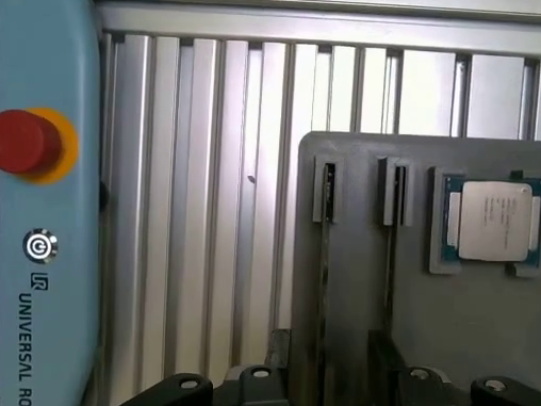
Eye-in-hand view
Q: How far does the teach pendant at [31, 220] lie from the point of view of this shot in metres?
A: 0.212
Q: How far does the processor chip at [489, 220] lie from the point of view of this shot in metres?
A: 0.214
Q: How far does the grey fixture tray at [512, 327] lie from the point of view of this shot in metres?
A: 0.226
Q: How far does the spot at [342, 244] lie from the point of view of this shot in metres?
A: 0.234
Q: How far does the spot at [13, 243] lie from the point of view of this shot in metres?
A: 0.213
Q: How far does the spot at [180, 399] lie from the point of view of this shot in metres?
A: 0.092
